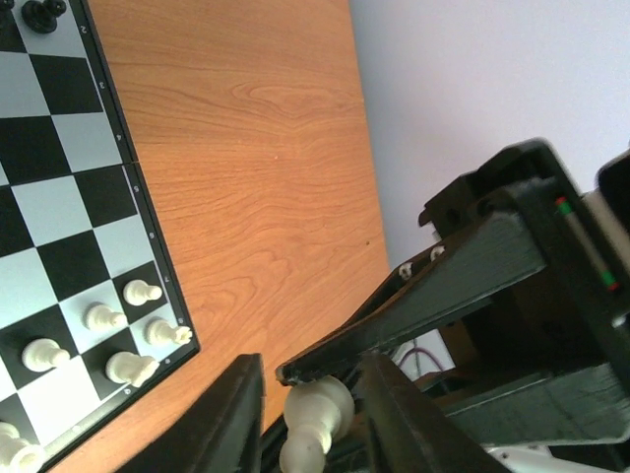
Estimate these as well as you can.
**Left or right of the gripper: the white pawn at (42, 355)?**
Left.

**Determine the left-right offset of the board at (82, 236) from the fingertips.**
Left: 5.2 inches.

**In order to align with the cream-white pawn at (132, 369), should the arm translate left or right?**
Left.

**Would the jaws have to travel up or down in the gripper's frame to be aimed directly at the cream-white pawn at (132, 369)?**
Down.

